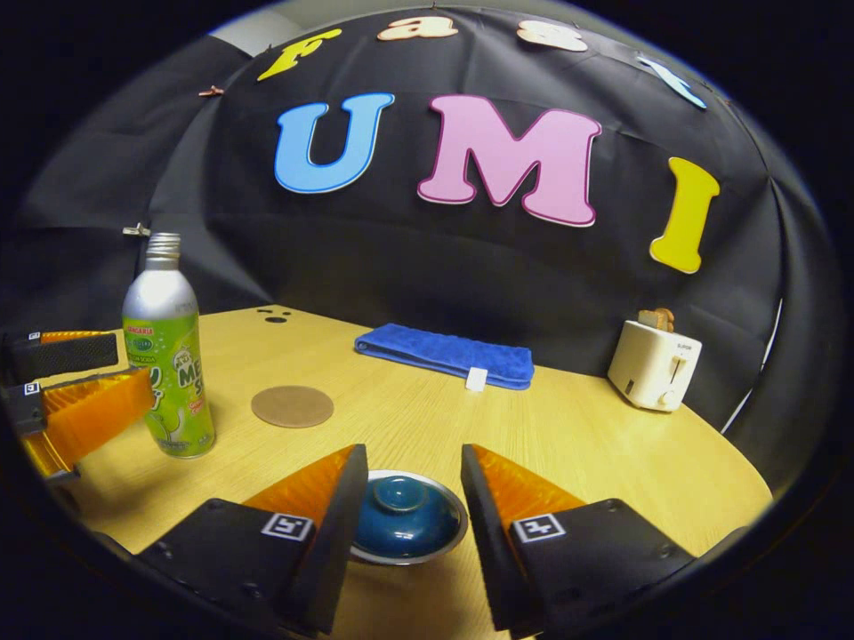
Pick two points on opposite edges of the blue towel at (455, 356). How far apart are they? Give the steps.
Actual span ≈ 30.4 cm
Opposite edges: (358, 339), (533, 371)
Span in pixels = √((533 - 358)² + (371 - 339)²) = 178 px
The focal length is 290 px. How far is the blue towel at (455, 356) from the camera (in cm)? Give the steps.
Depth = focal length · actual span / span in pixels = 290 · 30.4 / 178 = 49.5 cm
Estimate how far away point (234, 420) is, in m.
0.212
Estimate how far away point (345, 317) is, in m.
0.655
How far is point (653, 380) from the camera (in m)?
0.319
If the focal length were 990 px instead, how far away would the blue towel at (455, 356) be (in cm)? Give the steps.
Depth = focal length · actual span / span in pixels = 990 · 30.4 / 178 = 169.1 cm
